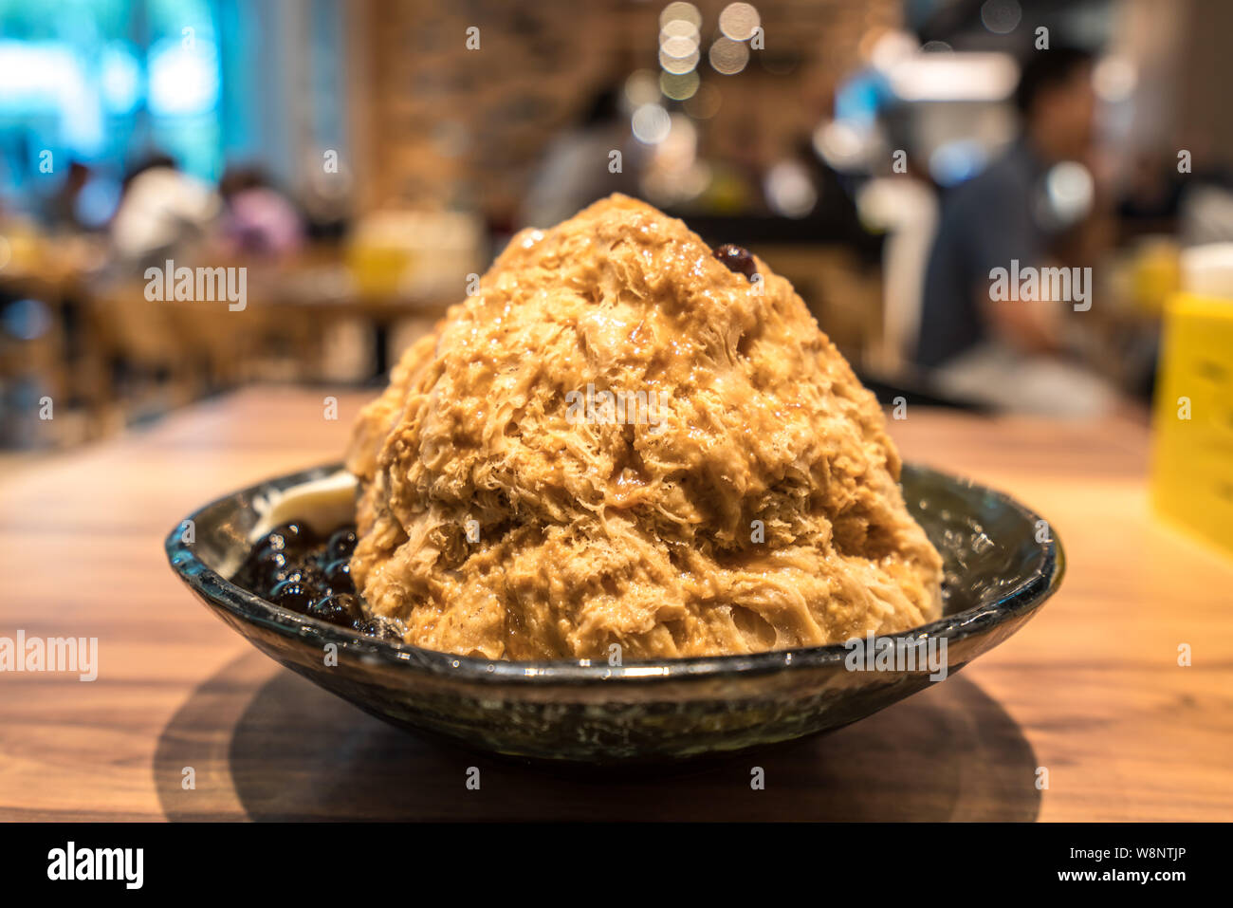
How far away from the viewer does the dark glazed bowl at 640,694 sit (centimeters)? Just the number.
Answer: 31.1
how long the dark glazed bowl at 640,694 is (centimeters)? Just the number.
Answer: 20.9
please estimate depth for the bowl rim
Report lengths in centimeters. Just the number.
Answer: 31.5
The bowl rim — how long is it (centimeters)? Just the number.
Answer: 21.2
